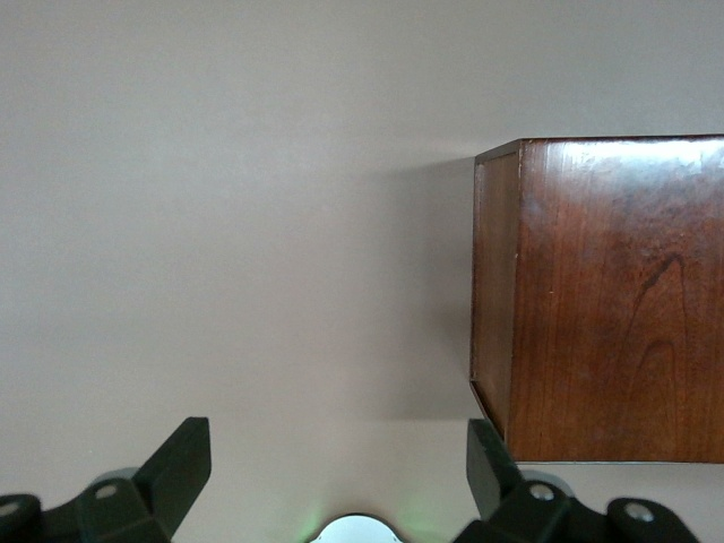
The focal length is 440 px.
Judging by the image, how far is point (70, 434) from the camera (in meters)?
0.731

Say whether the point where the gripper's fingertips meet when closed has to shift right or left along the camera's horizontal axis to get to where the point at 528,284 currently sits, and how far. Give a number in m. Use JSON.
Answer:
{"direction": "right", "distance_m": 0.175}

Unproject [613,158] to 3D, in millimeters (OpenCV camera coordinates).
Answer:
(238, -113, 417)

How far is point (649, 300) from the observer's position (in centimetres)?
44.0

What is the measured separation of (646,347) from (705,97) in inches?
15.55

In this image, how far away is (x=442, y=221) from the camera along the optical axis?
0.644 m

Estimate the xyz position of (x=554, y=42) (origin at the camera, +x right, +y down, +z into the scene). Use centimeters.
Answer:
(25.8, -32.0, 59.3)

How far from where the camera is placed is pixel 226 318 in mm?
684

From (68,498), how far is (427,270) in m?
0.729

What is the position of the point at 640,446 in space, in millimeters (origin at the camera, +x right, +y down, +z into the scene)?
(297, 184, 470)

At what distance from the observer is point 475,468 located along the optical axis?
0.481 feet

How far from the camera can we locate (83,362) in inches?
27.82

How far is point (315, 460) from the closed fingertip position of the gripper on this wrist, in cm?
61.5

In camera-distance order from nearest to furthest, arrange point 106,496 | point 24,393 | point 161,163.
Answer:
point 106,496
point 161,163
point 24,393

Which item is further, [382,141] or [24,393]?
[24,393]

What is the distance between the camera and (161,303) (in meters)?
0.684

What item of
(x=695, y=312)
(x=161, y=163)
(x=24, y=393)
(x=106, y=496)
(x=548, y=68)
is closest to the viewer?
(x=106, y=496)

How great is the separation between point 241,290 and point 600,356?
49.2 cm

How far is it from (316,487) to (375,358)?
0.823 feet

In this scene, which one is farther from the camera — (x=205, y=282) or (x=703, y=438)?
(x=205, y=282)

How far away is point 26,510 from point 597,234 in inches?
18.16

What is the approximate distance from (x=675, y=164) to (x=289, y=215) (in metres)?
0.474

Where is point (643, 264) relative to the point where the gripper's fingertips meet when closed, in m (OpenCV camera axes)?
(0.287, -0.074, 0.270)

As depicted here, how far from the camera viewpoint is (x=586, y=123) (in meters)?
0.611

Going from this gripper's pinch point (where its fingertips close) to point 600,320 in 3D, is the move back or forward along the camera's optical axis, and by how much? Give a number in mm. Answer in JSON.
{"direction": "forward", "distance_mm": 281}

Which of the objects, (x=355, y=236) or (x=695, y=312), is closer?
(x=695, y=312)

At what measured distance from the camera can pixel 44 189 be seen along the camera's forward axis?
0.657 metres
